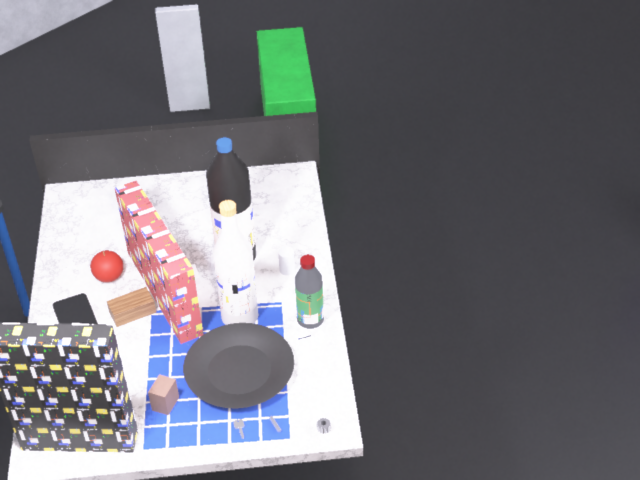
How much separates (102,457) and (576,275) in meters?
1.977

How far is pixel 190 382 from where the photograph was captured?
2024 millimetres

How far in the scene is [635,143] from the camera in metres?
3.940

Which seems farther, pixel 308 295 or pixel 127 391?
pixel 308 295

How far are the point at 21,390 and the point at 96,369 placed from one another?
153 mm

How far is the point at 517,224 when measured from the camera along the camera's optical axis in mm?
3630

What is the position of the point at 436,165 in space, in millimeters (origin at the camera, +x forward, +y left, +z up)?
(3875, -428, 273)

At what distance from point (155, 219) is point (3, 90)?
245.1cm

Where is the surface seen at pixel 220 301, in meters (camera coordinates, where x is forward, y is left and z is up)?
(2.118, 0.200, -0.123)

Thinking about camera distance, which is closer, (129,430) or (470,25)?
(129,430)

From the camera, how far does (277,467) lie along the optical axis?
2928 millimetres

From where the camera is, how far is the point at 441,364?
3.183 m

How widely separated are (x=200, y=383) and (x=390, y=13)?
9.735 feet

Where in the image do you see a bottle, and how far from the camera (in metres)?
(309, 294), 2.072 metres

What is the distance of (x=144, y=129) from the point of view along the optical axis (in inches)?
95.62

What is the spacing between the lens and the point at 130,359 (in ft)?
6.872

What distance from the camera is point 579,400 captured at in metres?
3.071

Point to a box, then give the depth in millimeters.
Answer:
[159, 261], 2024 millimeters

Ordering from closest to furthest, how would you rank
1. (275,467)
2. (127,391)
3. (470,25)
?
(127,391) < (275,467) < (470,25)
